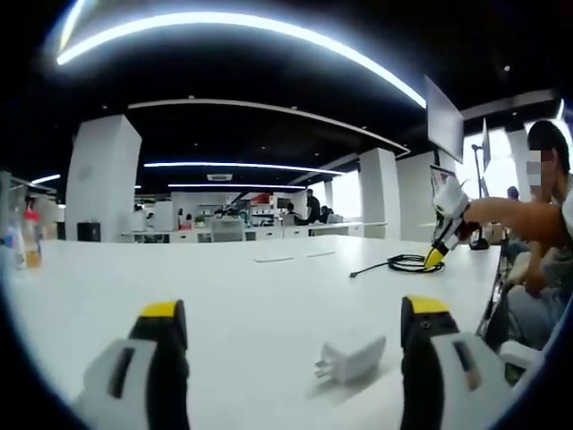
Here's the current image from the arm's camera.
- The point at (x=273, y=271) and the point at (x=423, y=158): which is further from the camera?
= point at (x=423, y=158)
- Please determine whether the point at (x=368, y=73) is closer to the camera than the point at (x=252, y=252).
= no
- Give me the range from the camera to the point at (x=425, y=244). Give it in inches.
= 27.1
